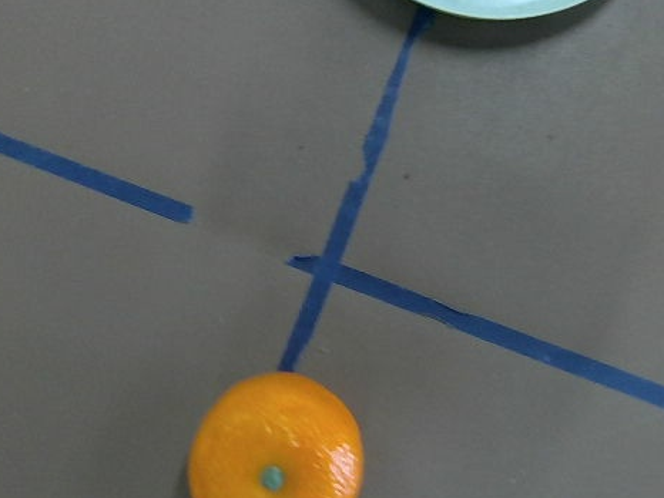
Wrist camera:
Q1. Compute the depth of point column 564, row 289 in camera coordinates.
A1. about 31.6 cm

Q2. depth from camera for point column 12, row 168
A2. about 33.4 cm

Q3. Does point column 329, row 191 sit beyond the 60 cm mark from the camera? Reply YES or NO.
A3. NO

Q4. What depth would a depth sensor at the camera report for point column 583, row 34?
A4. about 32.7 cm

